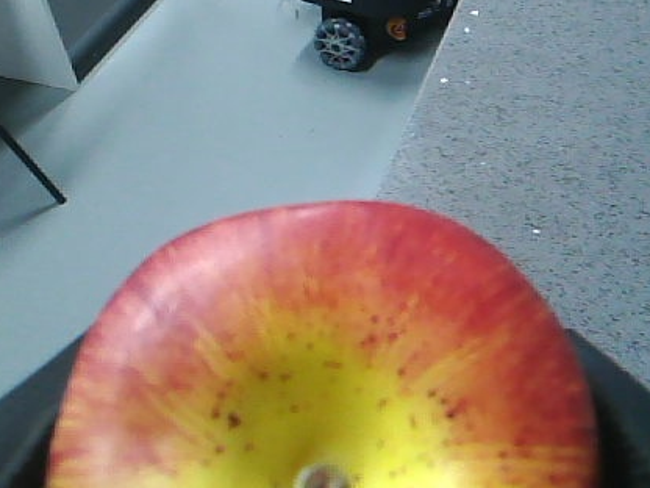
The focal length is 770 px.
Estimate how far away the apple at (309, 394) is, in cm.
8.7
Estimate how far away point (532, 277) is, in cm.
55.6
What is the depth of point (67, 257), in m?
1.743
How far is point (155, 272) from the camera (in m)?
0.094
